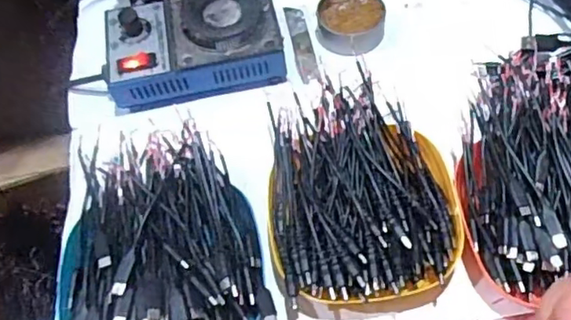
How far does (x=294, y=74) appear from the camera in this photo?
0.547 m

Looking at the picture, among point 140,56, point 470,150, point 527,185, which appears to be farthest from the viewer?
point 140,56

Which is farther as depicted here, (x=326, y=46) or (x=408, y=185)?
(x=326, y=46)

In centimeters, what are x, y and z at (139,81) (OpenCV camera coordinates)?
(-12.1, -6.6, 51.3)

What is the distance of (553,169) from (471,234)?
0.074m

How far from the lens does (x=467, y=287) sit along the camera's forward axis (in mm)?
427

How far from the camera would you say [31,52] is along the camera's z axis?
4.043 feet

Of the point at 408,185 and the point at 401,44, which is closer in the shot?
the point at 408,185

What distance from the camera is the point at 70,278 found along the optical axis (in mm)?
436

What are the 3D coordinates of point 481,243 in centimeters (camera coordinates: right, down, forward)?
(13.9, 5.9, 41.1)

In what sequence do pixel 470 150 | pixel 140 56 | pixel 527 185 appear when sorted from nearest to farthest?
pixel 527 185 < pixel 470 150 < pixel 140 56

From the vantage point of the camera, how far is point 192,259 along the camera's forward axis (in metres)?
0.409

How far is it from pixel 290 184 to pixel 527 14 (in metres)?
0.299

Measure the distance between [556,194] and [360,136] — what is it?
0.146 metres

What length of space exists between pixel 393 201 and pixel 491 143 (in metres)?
0.087

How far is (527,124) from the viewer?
1.404 ft

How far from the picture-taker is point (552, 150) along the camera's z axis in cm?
41.4

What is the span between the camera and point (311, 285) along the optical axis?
1.341 ft

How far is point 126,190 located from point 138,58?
0.131 meters

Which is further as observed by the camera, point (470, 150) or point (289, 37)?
point (289, 37)

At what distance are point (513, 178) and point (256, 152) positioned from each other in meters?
0.192

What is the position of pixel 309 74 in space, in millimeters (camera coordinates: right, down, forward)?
(23, -80, 552)

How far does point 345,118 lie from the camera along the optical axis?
450 millimetres
